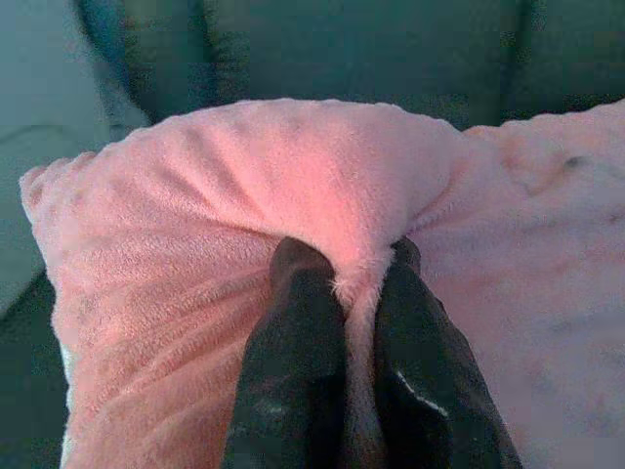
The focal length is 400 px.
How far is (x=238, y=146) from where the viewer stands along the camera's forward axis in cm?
11.4

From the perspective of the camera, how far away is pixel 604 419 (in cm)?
9.4

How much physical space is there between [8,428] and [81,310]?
0.275 meters

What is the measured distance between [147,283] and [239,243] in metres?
0.026

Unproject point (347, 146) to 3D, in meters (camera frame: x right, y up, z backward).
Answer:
(0.007, 0.021, -0.093)

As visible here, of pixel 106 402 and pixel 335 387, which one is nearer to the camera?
pixel 335 387

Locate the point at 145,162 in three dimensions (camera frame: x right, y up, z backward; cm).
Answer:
(-5.4, 2.3, -12.4)

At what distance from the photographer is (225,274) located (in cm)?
10.3

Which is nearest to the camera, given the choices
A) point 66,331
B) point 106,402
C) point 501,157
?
point 106,402

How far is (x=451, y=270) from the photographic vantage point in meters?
0.108

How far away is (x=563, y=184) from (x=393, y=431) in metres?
0.107

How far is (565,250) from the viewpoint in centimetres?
11.8

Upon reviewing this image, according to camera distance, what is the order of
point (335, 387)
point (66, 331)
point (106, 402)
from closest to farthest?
point (335, 387) → point (106, 402) → point (66, 331)

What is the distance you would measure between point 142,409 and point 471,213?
9.5 cm

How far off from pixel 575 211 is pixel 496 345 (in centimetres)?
5.5

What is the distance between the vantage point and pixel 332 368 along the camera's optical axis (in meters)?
0.059

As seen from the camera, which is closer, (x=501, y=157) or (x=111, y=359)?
(x=111, y=359)

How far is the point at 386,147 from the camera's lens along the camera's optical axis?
96 mm

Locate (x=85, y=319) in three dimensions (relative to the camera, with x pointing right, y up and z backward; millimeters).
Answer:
(-61, -22, -104)

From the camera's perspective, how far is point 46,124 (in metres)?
0.411

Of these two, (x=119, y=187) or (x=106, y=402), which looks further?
(x=119, y=187)

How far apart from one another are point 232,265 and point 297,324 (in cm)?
4.5

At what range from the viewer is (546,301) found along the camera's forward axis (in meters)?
0.108
